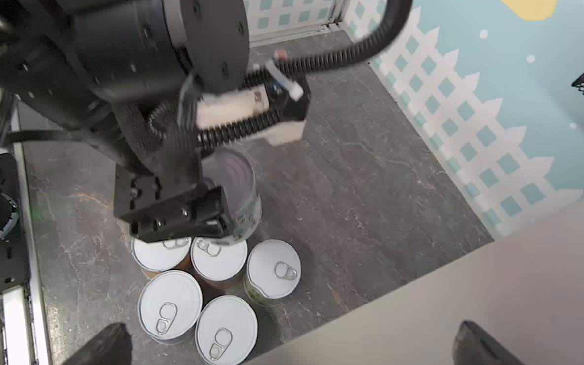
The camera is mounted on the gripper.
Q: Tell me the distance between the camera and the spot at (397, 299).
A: approx. 17.3cm
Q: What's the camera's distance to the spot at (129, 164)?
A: approx. 21.5cm
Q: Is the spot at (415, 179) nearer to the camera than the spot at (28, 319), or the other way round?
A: the spot at (28, 319)
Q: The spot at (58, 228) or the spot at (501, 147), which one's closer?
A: the spot at (58, 228)
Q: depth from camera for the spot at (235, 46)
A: approx. 15.7cm
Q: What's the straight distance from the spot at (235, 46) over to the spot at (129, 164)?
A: approx. 11.0cm
